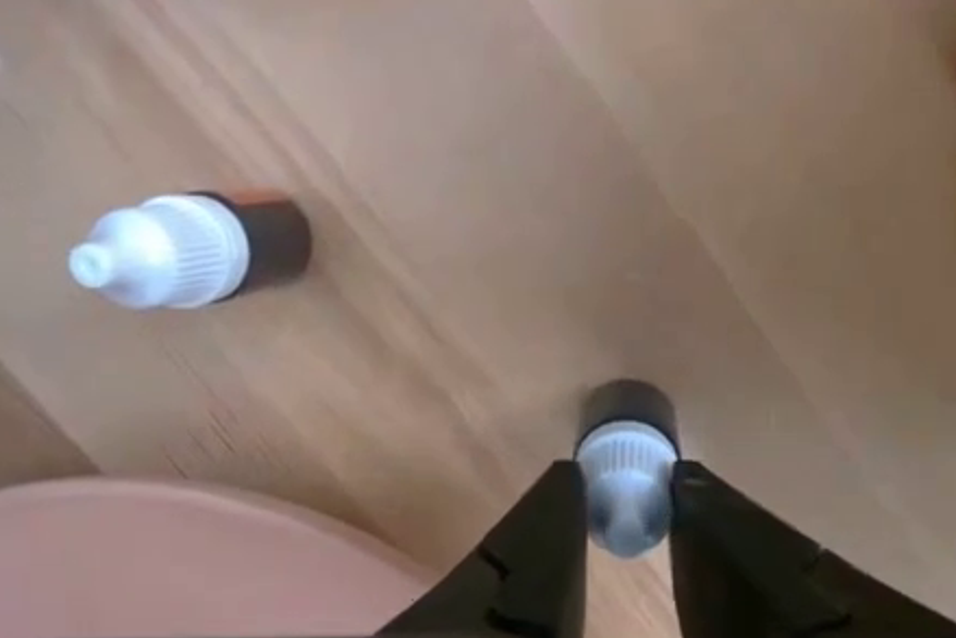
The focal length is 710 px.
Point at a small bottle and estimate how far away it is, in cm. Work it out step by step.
Location: (197, 247)
Opposite edges: (189, 194), (189, 308)
Span in the image = 308 - 194 = 114 px
Actual span ~ 1.8 cm
Depth = focal length * actual span / span in the image = 710 * 1.8 / 114 = 11.2 cm
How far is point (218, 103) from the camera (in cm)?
13.3
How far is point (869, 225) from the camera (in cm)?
12.5
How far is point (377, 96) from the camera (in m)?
0.13
